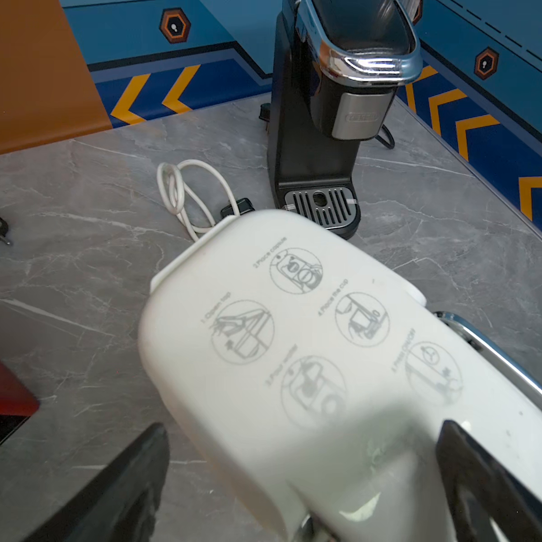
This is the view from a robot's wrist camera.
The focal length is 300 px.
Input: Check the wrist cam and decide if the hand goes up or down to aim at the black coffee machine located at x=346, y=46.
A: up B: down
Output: A
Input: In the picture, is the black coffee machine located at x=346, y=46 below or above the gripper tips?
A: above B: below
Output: A
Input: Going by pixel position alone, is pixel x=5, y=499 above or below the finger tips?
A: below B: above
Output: A
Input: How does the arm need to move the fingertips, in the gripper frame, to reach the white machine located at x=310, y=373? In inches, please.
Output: right: 0.1in, up: 0.3in, forward: 0.7in
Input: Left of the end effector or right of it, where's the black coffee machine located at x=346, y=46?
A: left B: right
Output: B
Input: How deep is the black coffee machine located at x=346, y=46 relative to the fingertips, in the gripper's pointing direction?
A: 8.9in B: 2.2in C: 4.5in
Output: A
